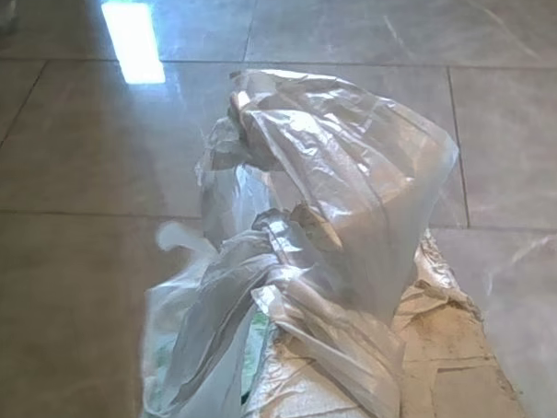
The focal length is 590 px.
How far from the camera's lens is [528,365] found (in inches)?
29.79

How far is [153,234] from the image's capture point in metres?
0.94

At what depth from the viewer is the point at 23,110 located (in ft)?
3.82

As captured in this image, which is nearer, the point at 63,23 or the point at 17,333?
the point at 17,333

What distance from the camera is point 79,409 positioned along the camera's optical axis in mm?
760

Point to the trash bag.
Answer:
[323,201]

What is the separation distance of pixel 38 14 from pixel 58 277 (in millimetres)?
762

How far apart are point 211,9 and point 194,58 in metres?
0.18

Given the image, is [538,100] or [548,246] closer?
[548,246]

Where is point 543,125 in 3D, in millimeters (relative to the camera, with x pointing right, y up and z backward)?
(479, 151, -1058)

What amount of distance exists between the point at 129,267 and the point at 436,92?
652mm

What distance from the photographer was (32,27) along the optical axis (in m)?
1.35

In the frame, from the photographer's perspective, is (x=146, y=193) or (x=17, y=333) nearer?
(x=17, y=333)

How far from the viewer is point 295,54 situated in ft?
4.06

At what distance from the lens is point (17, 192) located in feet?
3.35

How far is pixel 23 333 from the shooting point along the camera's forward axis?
83.9cm

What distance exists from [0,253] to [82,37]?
1.908 feet

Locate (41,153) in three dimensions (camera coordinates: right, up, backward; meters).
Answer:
(-0.421, 0.099, -1.083)
